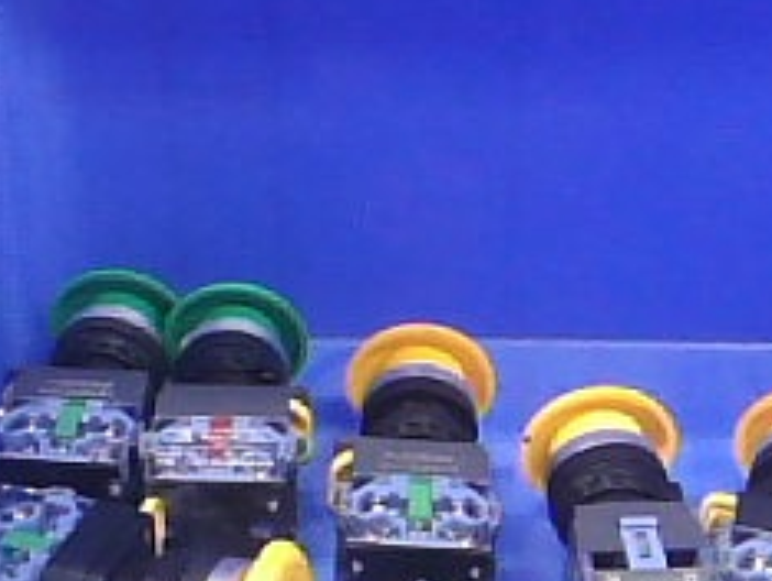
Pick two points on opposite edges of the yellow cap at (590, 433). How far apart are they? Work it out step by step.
Physical span ≈ 3.7 cm
Endpoints: (523, 446), (675, 418)
Apparent span = √((675 - 523)² + (446 - 418)²) = 155 px
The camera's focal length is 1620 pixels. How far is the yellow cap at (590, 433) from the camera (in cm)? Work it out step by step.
Depth = focal length × physical span / apparent span = 1620 × 3.7 / 155 = 38.7 cm
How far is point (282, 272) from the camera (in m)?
0.45
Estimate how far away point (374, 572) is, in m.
0.36
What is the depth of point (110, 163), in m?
0.43
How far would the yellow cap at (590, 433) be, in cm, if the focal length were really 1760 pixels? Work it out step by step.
Depth = focal length × physical span / apparent span = 1760 × 3.7 / 155 = 42.0 cm
